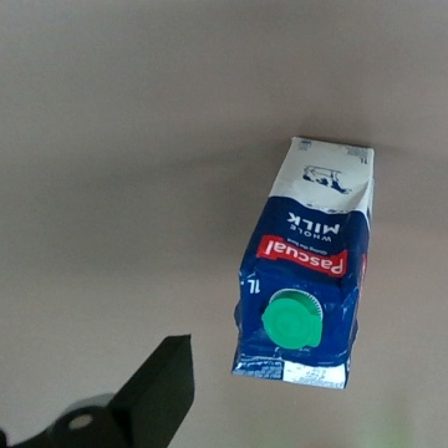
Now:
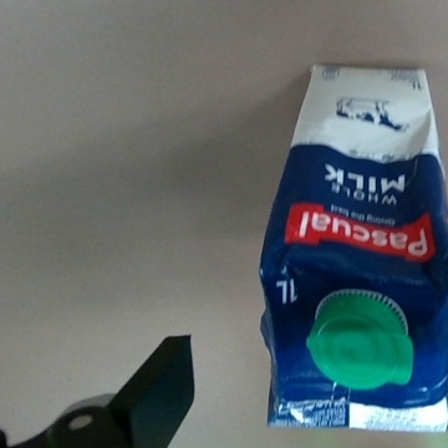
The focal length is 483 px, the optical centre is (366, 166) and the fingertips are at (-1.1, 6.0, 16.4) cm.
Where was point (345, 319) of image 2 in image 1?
[286, 306]
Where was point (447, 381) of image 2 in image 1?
[346, 353]
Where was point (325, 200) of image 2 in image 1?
[284, 235]
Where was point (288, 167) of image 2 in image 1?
[264, 210]
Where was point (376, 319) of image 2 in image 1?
[304, 308]
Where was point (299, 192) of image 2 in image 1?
[269, 227]
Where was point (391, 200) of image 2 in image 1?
[327, 239]
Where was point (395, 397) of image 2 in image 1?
[312, 359]
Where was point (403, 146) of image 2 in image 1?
[344, 204]
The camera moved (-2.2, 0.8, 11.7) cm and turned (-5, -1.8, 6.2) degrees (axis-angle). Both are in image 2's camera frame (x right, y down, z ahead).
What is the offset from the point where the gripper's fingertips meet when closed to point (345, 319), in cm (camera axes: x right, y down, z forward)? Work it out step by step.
Match in image 1: (286, 306)
Lens distortion: small
Corrected for the turn = (286, 306) rotated by (5, 1.8, -6.2) degrees = (316, 268)
Parallax in y = 268 - 319 = -51 px
Pixels from centre = 268 - 166 = 102 px
Depth = (focal length × move down - pixels from centre × move ahead) / parallax = (483 × 0.8 - 102 × 11.7) / (-51) = (386.4 - 1193.4) / (-51) = -807 / (-51) = 15.8 cm
Right of the camera = (x - centre x) × depth / focal length = (345 - 366) × 15.8 / 483 = -0.7 cm
Down from the camera = (y - centre y) × depth / focal length = (319 - 166) × 15.8 / 483 = 5.0 cm
From the fingertips = (right, down, depth) - fingertips = (-0.7, 5.0, 15.8) - (-1.1, 6.0, 16.4) = (0.4, -1.0, -0.6) cm
Between the fingers? maybe
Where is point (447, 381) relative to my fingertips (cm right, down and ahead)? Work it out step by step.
Match in image 1: (346, 353)
Lens distortion: small
Corrected for the turn = (346, 353) rotated by (5, 1.8, -6.2) degrees = (379, 306)
Parallax in y = 306 - 381 = -75 px
Pixels from centre = 306 - 166 = 140 px
Depth = (focal length × move down - pixels from centre × move ahead) / parallax = (483 × 0.8 - 140 × 11.7) / (-75) = (386.4 - 1638) / (-75) = -1251.6 / (-75) = 16.7 cm
Right of the camera = (x - centre x) × depth / focal length = (447 - 366) × 16.7 / 483 = 2.8 cm
Down from the camera = (y - centre y) × depth / focal length = (381 - 166) × 16.7 / 483 = 7.4 cm
From the fingertips = (right, down, depth) - fingertips = (2.8, 7.4, 16.7) - (-1.1, 6.0, 16.4) = (3.9, 1.4, 0.3) cm
Between the fingers? maybe
